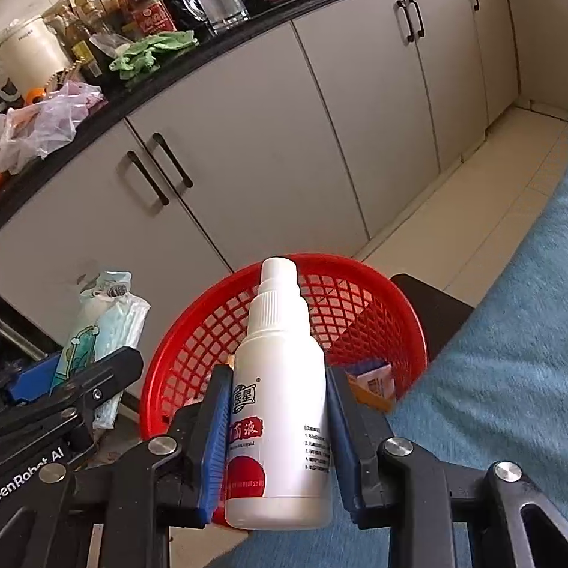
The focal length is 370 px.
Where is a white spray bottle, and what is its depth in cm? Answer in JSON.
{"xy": [278, 406], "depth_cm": 9.7}
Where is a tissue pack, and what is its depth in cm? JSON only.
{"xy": [102, 327], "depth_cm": 17.6}
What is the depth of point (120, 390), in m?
0.160
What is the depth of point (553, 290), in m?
0.125
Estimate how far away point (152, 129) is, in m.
0.585
